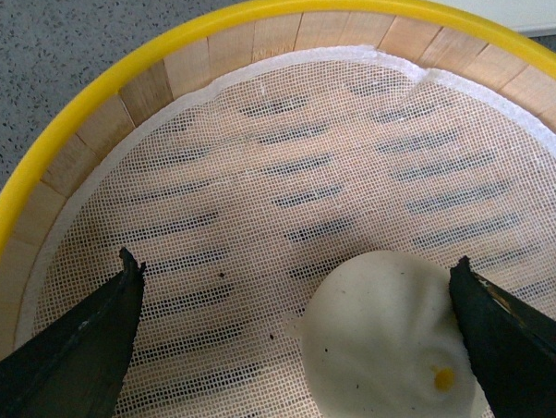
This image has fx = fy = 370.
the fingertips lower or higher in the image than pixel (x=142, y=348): higher
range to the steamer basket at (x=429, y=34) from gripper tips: 10 cm
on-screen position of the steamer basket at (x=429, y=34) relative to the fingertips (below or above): above
